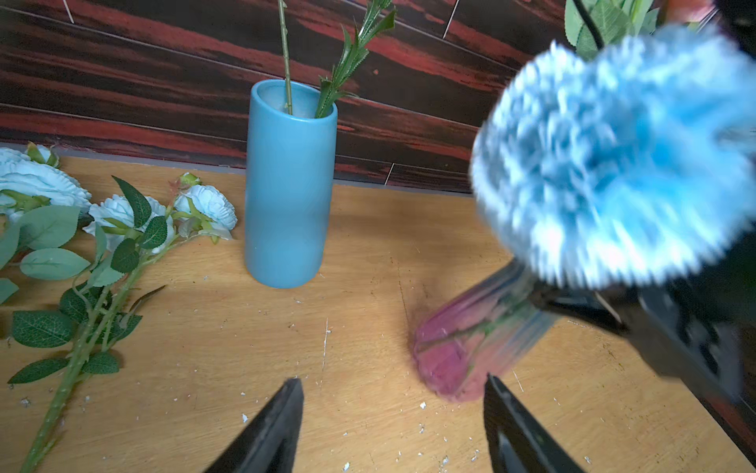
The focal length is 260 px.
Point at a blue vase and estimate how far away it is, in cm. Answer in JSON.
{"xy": [289, 142], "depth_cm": 22.3}
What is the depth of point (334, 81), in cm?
23.3
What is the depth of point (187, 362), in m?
0.26
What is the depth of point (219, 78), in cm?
36.5
